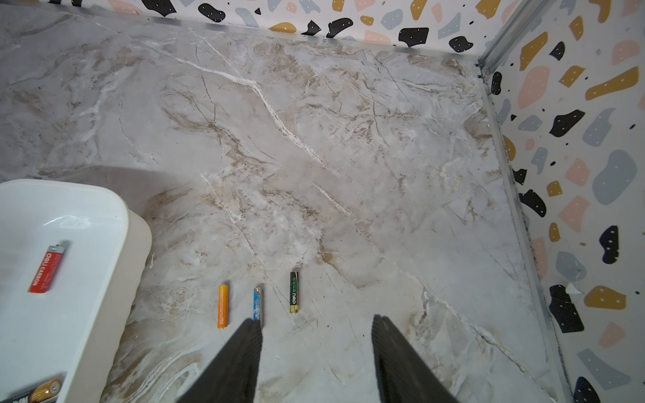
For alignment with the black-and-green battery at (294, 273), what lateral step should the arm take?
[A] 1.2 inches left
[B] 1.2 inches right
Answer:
A
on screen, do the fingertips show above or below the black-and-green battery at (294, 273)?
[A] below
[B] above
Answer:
A
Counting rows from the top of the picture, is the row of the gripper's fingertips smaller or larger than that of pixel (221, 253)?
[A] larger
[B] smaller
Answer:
A
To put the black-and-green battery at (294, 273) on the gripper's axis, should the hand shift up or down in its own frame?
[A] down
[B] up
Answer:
A
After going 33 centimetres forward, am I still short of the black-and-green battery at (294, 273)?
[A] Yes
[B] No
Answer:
B
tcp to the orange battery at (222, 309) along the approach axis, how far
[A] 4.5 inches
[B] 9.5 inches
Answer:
A
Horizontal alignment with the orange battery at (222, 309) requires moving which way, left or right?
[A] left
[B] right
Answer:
A
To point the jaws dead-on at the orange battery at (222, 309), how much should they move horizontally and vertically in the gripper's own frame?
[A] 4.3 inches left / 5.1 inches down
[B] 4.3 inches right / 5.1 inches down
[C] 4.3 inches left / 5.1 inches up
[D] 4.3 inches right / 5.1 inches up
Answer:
A
